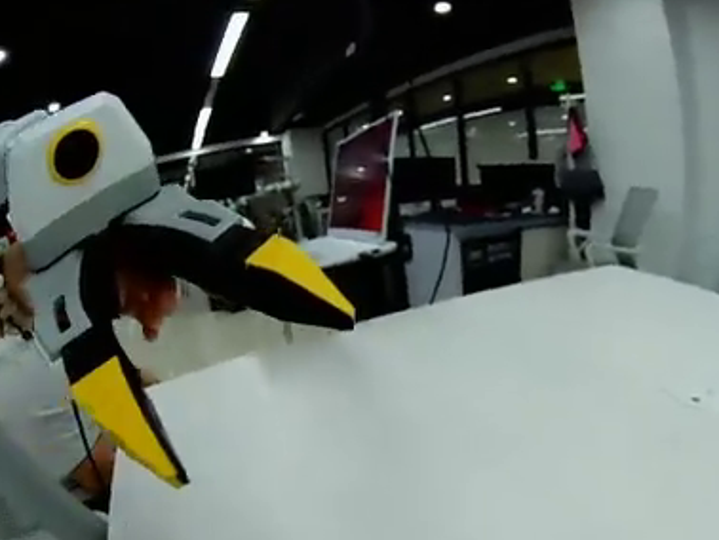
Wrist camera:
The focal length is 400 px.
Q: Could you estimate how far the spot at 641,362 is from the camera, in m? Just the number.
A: 0.422
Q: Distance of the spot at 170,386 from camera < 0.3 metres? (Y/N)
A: N
